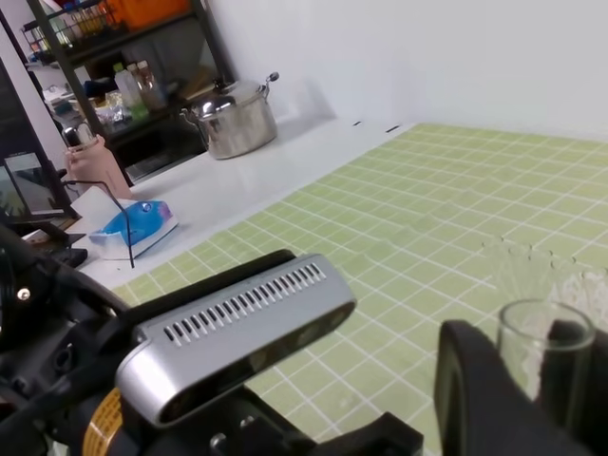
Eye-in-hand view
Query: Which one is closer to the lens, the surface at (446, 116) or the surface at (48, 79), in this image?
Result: The surface at (446, 116) is nearer the lens.
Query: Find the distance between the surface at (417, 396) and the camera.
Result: The surface at (417, 396) sits about 512mm away.
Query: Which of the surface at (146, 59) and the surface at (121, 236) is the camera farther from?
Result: The surface at (146, 59) is the farther one.
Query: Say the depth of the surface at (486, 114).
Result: 1004mm.
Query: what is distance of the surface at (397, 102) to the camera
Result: It's about 1193mm away.
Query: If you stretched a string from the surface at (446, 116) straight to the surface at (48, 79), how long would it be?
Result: roughly 1816mm
